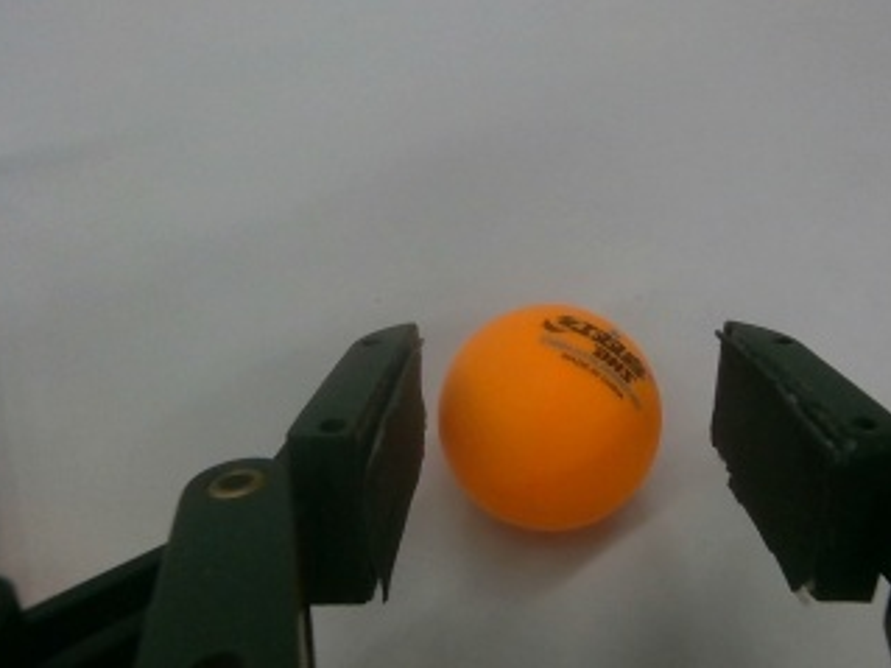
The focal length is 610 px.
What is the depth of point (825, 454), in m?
0.068
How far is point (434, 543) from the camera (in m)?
0.120
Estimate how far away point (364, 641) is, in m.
0.111
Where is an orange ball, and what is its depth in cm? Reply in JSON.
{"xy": [548, 395], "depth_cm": 9.5}
